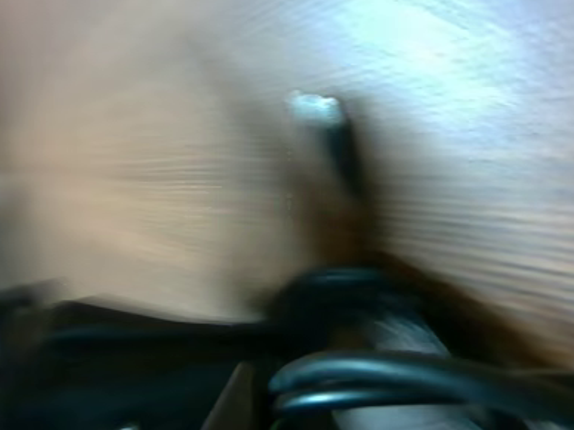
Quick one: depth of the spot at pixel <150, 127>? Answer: Looks like 22.4 centimetres.
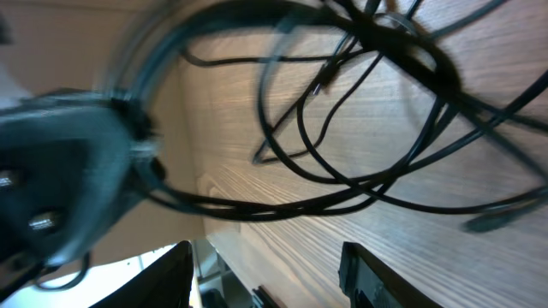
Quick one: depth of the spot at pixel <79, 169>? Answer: Looks like 9.3 centimetres.
